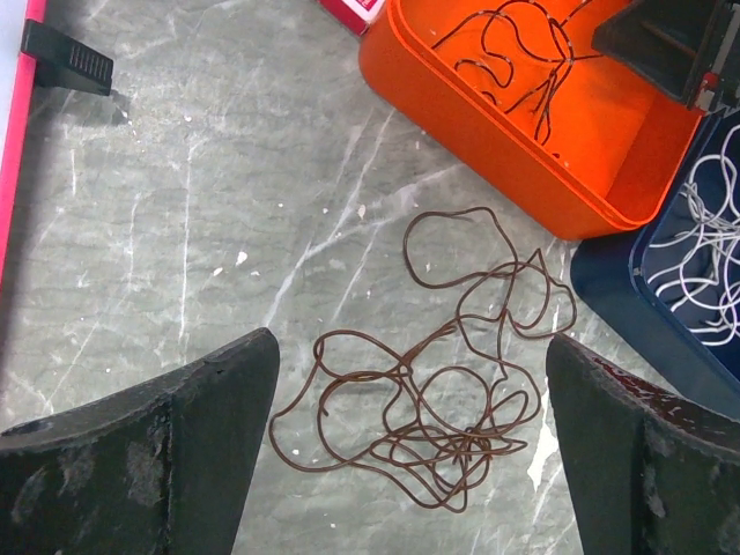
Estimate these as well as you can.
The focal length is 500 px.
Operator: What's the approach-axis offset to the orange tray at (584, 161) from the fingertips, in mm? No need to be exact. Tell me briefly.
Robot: 192 mm more.
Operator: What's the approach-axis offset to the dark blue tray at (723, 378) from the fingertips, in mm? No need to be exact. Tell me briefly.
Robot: 65 mm more.
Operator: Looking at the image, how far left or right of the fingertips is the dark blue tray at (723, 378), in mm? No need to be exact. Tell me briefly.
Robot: 183 mm to the right, approximately.
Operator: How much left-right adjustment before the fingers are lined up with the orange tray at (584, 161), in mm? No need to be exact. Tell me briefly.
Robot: It comes to 106 mm to the right.
